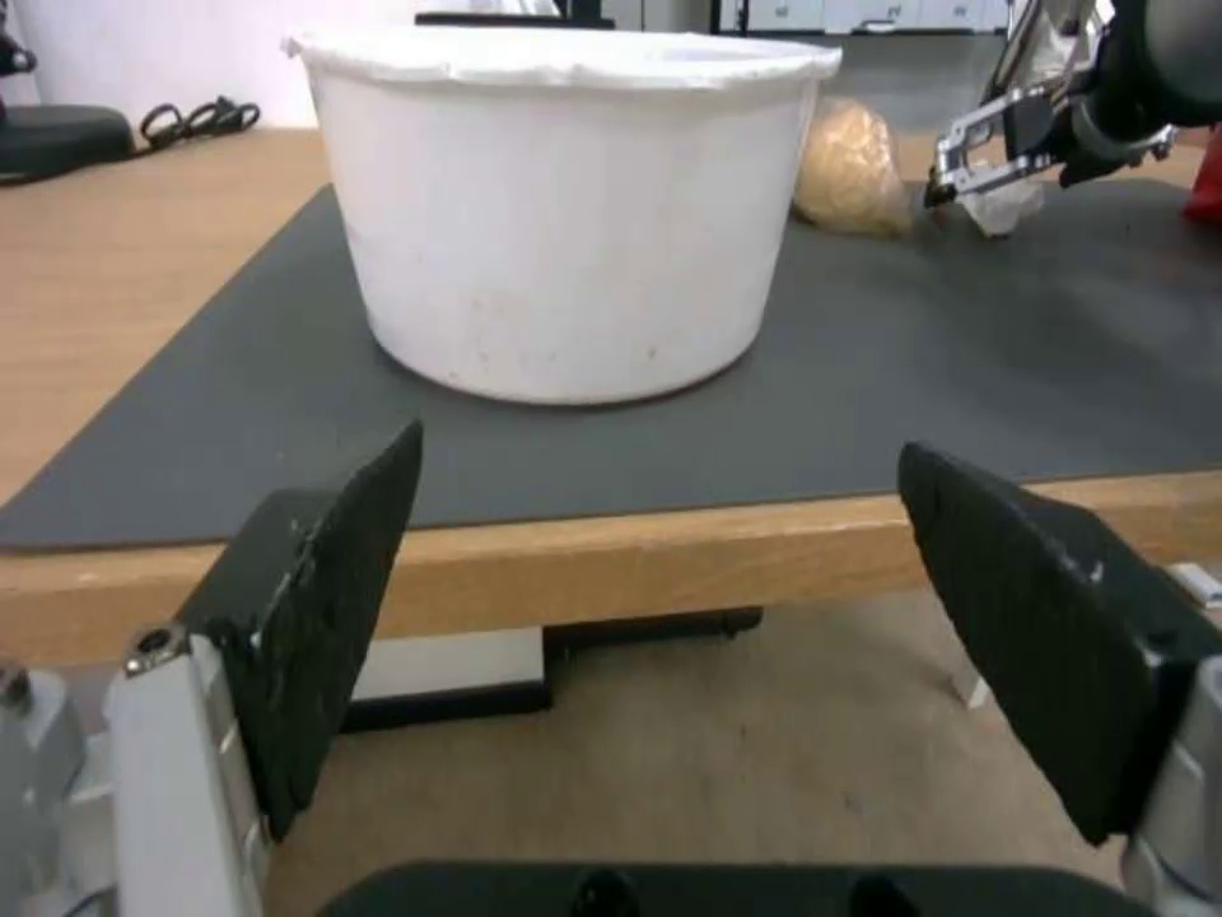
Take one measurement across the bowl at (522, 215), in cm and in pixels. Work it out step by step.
Real size ≈ 17.2 cm
Endpoints: (340, 209), (784, 225)
Apparent size = √((784 − 340)² + (225 − 209)²) = 444 px
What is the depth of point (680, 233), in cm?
21.0
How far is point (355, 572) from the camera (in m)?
0.098
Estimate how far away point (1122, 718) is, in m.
0.077
